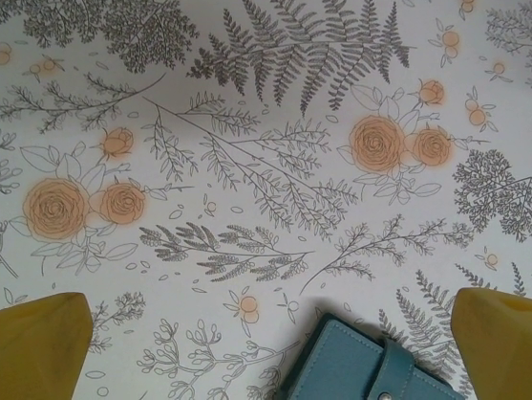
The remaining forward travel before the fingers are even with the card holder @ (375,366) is 3 inches.
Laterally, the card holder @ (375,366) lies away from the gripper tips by 3 inches to the right.
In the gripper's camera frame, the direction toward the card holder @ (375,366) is down.
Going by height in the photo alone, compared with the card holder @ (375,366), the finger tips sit higher.
